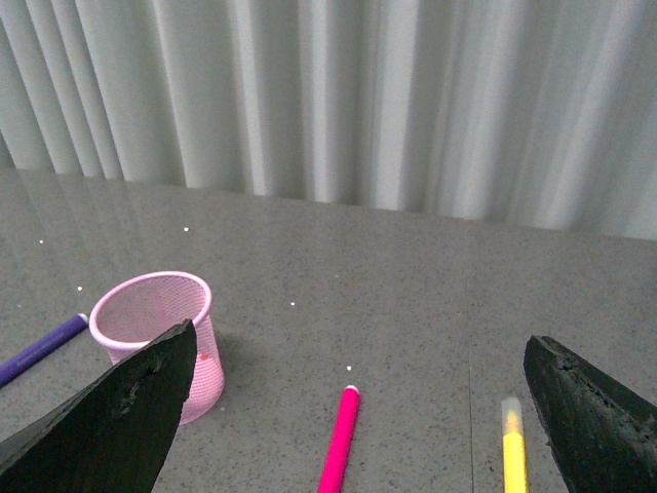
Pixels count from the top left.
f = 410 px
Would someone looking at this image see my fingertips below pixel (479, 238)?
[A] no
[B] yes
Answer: B
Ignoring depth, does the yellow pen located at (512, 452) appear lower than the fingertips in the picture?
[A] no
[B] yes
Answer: B
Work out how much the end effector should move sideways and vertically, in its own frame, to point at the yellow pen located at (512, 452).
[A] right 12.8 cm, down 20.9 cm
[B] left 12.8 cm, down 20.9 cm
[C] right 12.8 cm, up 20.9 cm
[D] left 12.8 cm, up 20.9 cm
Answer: A
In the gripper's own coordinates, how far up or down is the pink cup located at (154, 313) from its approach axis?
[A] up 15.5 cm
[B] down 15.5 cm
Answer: B
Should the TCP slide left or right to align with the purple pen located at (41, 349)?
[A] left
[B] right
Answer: A
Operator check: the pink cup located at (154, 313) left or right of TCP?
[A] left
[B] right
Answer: A
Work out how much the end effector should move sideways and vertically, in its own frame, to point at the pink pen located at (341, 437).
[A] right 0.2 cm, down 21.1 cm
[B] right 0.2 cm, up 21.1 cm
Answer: A
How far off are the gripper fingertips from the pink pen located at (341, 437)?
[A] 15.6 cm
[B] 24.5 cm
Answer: B
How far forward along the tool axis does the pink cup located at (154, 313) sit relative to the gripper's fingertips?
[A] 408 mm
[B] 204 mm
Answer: B
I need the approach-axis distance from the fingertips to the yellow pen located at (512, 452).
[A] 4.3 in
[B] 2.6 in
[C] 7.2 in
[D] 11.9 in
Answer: A
